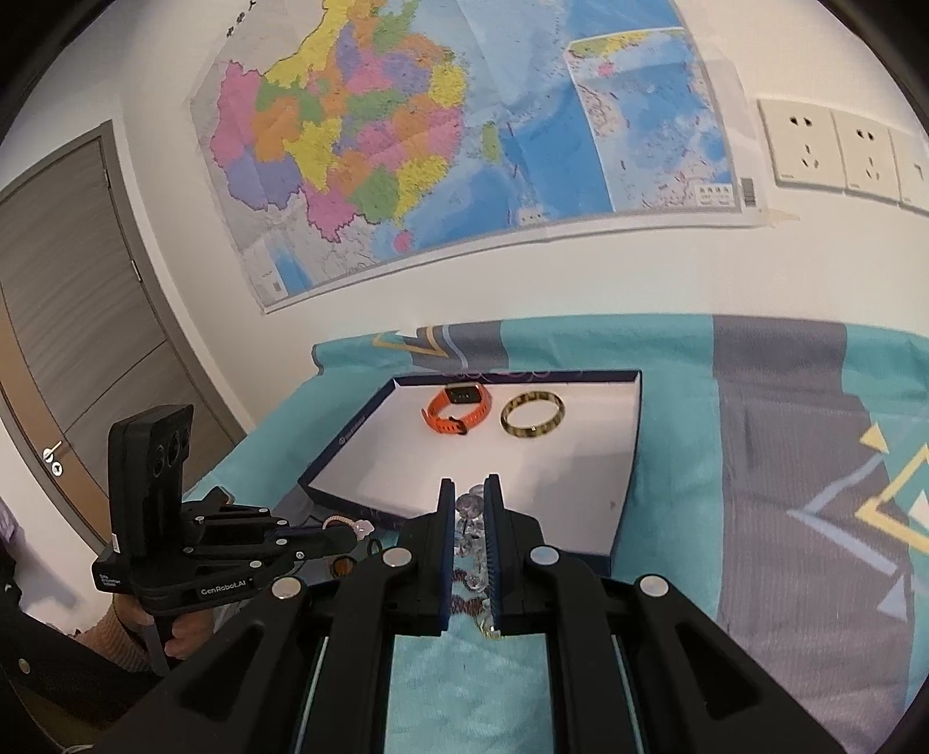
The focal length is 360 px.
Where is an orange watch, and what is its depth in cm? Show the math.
Location: (469, 394)
Edges: (433, 429), (484, 387)
Size in pixels = √((484 − 433)² + (429 − 387)²) = 66 px
True size ≈ 6.9 cm
Distance from the camera = focal length × true size / size in pixels = 360 × 6.9 / 66 = 37.6 cm
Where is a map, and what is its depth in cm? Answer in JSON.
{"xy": [372, 137], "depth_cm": 35.4}
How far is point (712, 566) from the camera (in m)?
0.161
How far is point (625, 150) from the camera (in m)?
0.250
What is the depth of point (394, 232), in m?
0.442
